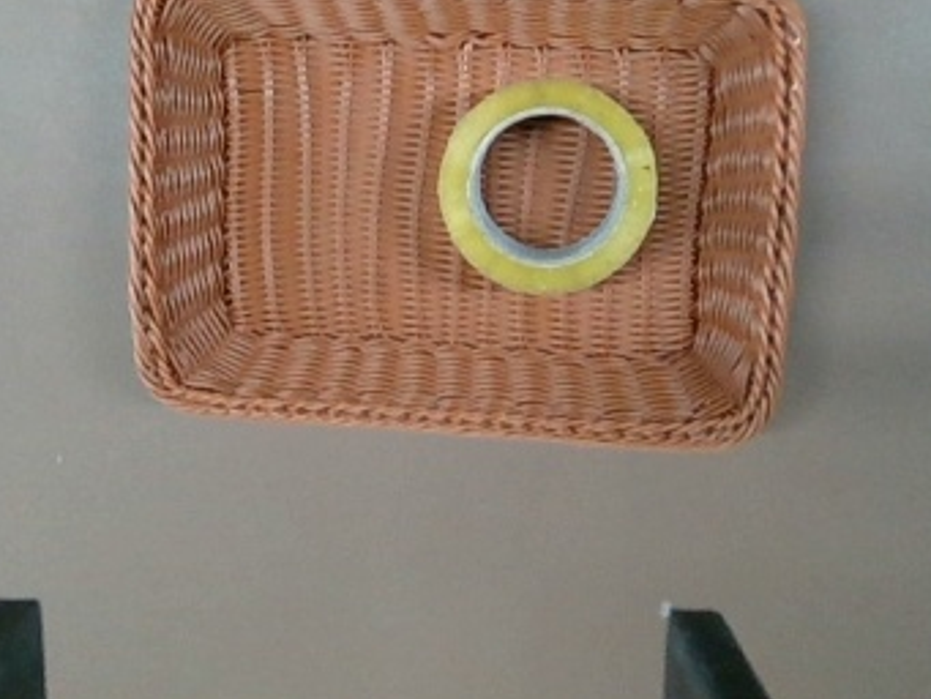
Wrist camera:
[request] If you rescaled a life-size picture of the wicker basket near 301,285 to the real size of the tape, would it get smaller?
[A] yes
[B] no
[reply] A
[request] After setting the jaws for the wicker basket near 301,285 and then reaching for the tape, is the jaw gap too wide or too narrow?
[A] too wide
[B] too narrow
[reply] A
